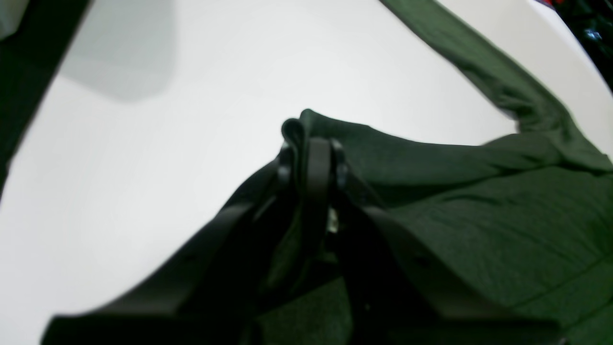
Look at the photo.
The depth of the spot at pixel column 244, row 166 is twenty-two centimetres.
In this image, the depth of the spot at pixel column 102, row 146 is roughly nineteen centimetres.
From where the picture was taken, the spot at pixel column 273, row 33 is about thirty centimetres away.
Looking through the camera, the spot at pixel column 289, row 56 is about twenty-nine centimetres away.
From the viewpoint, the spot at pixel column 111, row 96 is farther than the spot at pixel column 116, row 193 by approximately three centimetres.
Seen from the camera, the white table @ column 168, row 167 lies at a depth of twenty centimetres.
